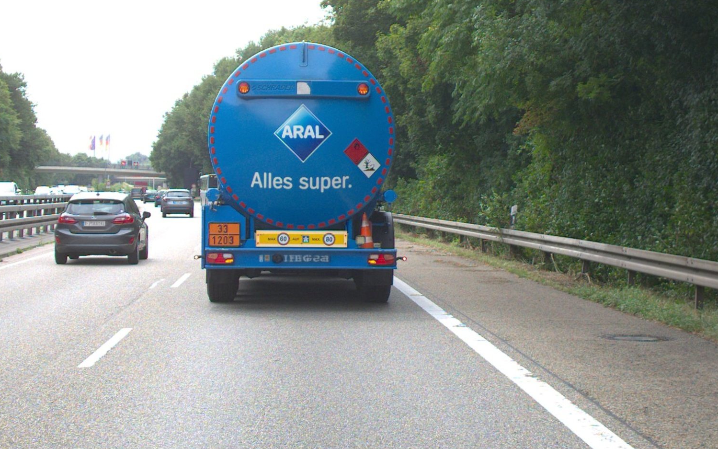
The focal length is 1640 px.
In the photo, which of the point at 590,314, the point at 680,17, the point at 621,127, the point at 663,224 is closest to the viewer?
the point at 590,314

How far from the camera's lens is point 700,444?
10.1 metres

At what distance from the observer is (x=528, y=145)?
5143 centimetres

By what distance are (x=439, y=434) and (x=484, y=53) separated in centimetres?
2678

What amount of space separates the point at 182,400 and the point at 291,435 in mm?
1807

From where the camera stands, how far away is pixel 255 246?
1980cm

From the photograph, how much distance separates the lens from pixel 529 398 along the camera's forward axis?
1222cm

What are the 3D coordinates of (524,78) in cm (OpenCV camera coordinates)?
(350, -308, 3491)

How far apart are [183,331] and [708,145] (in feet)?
41.4

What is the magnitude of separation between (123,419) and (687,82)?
22448 mm

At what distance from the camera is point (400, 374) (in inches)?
540

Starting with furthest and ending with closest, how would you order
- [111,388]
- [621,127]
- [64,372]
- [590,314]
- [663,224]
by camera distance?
1. [621,127]
2. [663,224]
3. [590,314]
4. [64,372]
5. [111,388]

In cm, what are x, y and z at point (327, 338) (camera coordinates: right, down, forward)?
(-32, 118, 1716)

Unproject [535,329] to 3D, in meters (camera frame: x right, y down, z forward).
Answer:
(1.95, 1.15, 18.19)

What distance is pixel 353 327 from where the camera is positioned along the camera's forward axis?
19193 millimetres

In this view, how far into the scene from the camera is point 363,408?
11598 mm

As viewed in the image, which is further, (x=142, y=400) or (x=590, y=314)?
(x=590, y=314)

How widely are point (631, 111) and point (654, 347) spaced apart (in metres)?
22.0

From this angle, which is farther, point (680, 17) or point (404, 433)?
point (680, 17)

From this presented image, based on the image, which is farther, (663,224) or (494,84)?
(494,84)

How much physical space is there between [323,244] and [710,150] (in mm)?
9451

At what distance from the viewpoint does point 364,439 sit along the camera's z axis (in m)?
10.2

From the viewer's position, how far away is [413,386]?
12.9m
